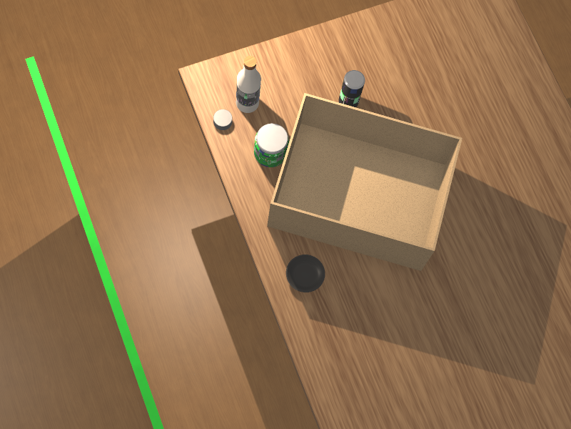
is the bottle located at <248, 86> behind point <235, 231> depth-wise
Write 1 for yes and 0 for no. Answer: 0
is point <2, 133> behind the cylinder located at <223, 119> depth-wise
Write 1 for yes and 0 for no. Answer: 1
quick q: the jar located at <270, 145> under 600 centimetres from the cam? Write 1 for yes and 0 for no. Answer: 1
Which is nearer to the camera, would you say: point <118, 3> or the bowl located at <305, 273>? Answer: The bowl located at <305, 273>.
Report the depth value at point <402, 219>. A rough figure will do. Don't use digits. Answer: Two hundred sixty-five centimetres.
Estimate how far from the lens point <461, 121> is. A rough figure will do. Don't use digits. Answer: Two hundred seventy-five centimetres.
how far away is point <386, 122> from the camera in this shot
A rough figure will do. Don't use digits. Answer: Two hundred fifty-eight centimetres.
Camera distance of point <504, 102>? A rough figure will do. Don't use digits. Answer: Two hundred seventy-eight centimetres.
